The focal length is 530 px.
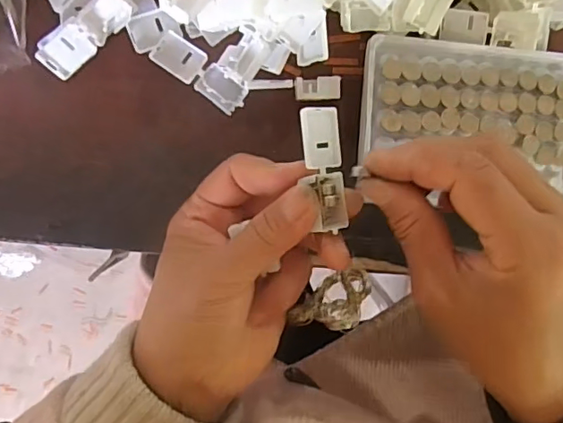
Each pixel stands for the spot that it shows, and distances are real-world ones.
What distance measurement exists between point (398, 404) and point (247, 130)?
0.760ft

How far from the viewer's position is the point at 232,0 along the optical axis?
10.51 inches

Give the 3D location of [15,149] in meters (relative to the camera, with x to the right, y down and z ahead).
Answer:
(-0.147, -0.035, 0.304)

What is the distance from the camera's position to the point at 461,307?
0.686ft

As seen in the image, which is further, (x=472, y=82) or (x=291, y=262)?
(x=472, y=82)

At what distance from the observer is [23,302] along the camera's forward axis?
100.6 cm

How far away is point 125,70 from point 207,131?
0.06 meters

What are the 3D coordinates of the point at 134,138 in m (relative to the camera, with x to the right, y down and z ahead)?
(-0.083, -0.042, 0.307)

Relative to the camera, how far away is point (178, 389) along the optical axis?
0.25 metres

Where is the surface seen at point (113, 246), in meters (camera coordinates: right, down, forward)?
(-0.094, 0.019, 0.309)

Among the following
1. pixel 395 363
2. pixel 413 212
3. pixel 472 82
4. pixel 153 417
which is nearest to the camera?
pixel 413 212

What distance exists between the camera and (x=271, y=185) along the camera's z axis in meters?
0.24

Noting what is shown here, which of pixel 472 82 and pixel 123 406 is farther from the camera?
pixel 472 82

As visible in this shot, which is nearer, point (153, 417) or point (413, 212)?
point (413, 212)

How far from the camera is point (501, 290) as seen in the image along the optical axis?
19.5 centimetres

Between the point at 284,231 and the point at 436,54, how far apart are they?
0.15 m

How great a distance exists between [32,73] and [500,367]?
0.28 metres

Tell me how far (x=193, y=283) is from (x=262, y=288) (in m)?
0.04

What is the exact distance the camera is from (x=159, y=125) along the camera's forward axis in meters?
0.31

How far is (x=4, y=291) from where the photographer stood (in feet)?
3.30

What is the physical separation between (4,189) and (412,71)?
9.33 inches

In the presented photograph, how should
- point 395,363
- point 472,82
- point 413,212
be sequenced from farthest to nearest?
point 395,363
point 472,82
point 413,212

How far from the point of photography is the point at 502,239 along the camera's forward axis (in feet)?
0.61
